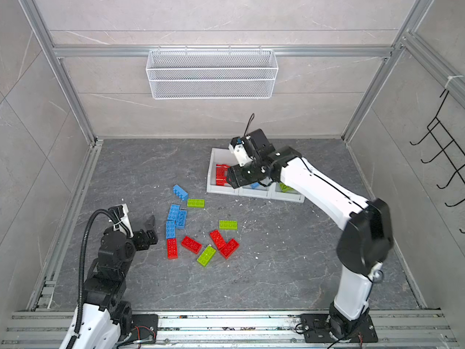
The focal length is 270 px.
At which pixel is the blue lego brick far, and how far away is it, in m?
(182, 193), 1.011 m
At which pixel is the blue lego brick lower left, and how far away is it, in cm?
(171, 224), 93.9 cm
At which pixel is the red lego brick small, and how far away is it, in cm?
(193, 245), 89.1 cm
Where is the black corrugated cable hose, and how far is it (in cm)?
(105, 210), 62.6 cm
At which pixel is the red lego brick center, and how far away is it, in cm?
(216, 236), 91.1 cm
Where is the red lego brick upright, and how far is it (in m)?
(172, 245), 0.894 m
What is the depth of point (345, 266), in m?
0.539
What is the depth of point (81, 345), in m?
0.496
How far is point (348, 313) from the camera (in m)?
0.630
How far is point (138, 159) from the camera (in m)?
1.159
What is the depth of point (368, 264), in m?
0.491
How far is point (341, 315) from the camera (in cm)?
65.1
